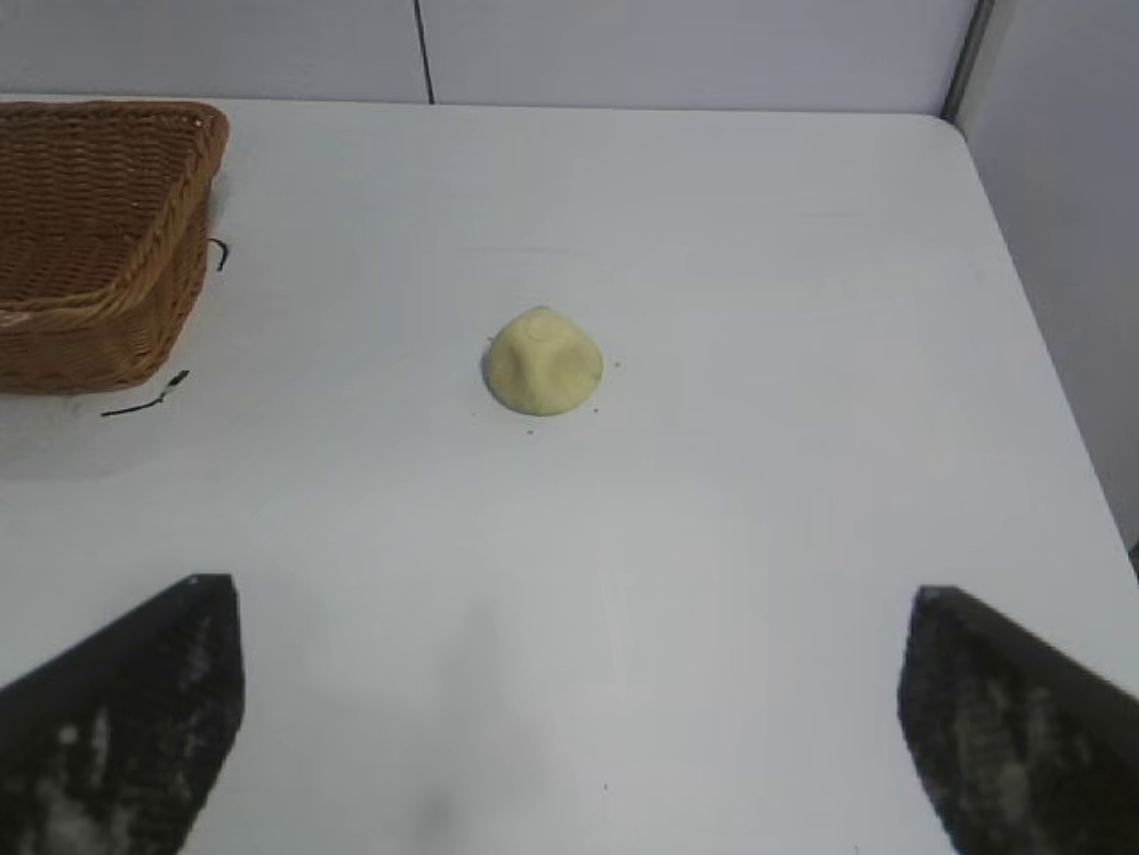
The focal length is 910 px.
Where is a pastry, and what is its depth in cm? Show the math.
Pixel: (547, 362)
Opposite edges: (503, 327), (581, 405)
Size in pixels = sqrt((581 - 503)^2 + (405 - 327)^2) = 110 px
True size ≈ 5.8 cm
Distance = focal length * true size / size in pixels = 910 * 5.8 / 110 = 48.0 cm
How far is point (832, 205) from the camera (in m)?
0.595
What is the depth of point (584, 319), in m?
0.531
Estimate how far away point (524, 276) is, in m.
0.558
